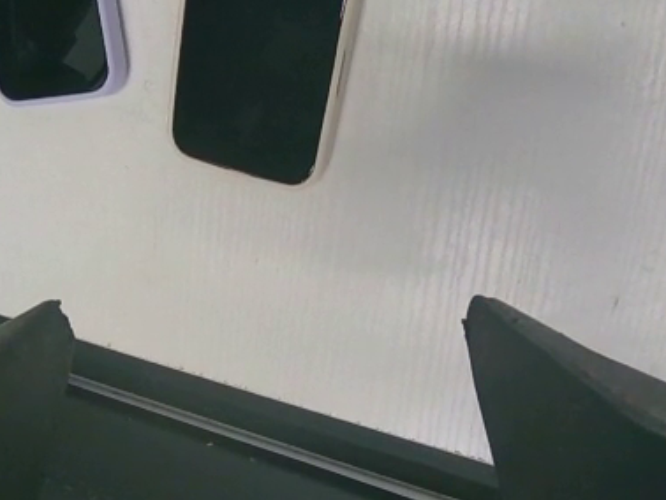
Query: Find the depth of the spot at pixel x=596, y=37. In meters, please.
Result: 0.256
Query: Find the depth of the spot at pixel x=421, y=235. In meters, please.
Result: 0.297
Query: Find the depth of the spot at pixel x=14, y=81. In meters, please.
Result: 0.320
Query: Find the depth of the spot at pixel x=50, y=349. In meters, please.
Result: 0.130
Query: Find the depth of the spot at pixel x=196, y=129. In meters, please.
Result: 0.302
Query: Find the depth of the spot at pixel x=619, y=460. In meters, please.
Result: 0.088
